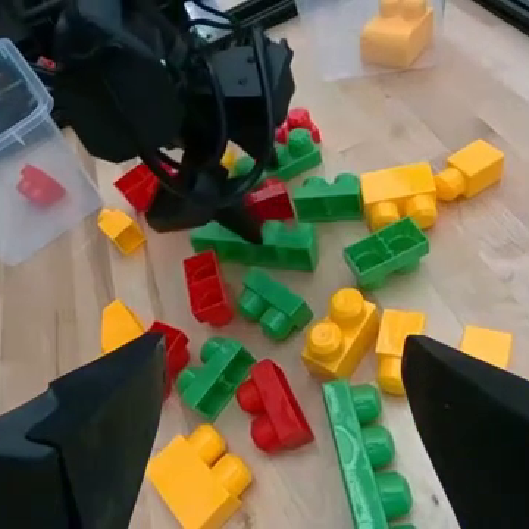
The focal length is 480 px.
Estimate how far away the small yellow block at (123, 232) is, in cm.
56.5
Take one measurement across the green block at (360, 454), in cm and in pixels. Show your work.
Real span ≈ 4.1 cm
Opposite edges: (338, 460), (395, 445)
Span in pixels = sqrt((395 - 338)^2 + (460 - 445)^2) = 59 px
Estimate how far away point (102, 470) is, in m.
0.07
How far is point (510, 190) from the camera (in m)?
0.43
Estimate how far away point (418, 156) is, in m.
0.48
